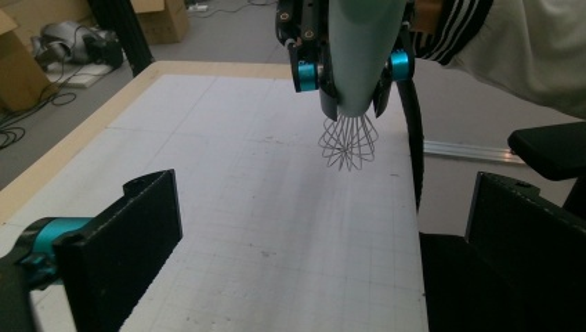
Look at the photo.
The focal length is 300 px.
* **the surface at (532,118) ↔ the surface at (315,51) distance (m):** 1.691
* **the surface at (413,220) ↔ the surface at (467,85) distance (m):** 1.642
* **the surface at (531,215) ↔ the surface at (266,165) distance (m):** 0.369
